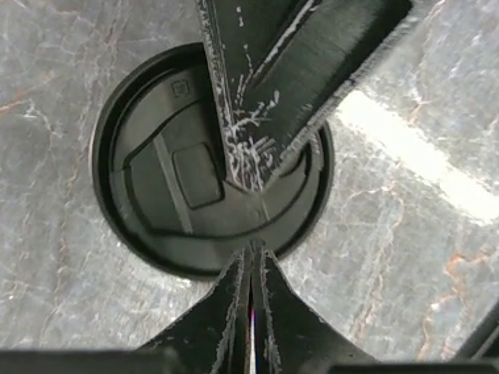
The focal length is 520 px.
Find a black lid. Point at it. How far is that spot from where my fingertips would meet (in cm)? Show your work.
Where the fingertips would meet: at (252, 263), depth: about 14.9 cm
Black lid: at (169, 203), depth: about 17.6 cm
Ahead = object depth - fingertip depth = 17.6 - 14.9 = 2.7 cm
Right of the fingertips: about -2.8 cm
Down from the fingertips: about -1.7 cm
Straight-line distance = sqrt(ahead^2 + right^2 + down^2) = sqrt(2.7^2 + (-2.8)^2 + (-1.7)^2) = 4.2 cm
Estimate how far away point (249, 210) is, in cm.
17.7
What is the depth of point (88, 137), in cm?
27.7
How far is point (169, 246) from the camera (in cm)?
17.7
